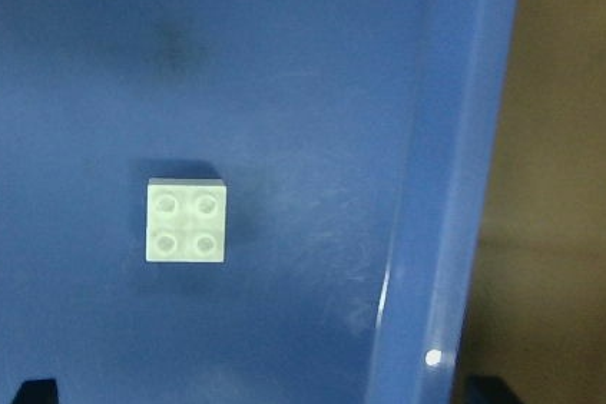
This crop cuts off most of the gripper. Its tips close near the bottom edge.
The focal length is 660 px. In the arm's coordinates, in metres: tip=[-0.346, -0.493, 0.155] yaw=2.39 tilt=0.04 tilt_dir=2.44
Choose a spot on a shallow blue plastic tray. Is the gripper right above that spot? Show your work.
Shallow blue plastic tray: pixel (73, 0)
Spot straight below the gripper: (227, 238)
Error right in the image ~ -0.069 m
Error up in the image ~ 0.111 m
Image right, in the arm's axes = (cos(yaw), sin(yaw)) = (cos(2.39), sin(2.39)) = (-0.731, 0.683)
Image up, in the arm's axes = (-sin(yaw), cos(yaw)) = (-0.683, -0.731)
Move = error right * image right + error up * image up = -0.069 * (-0.731, 0.683) + 0.111 * (-0.683, -0.731) = (-0.025, -0.128) m
New position = tip + move = (-0.346, -0.493) + (-0.025, -0.128) = (-0.371, -0.621) m
Length of the move = sqrt((-0.025)**2 + (-0.128)**2) = 0.130 m
Lined up (within 0.02 m)? 0.130 >= 0.02, so no
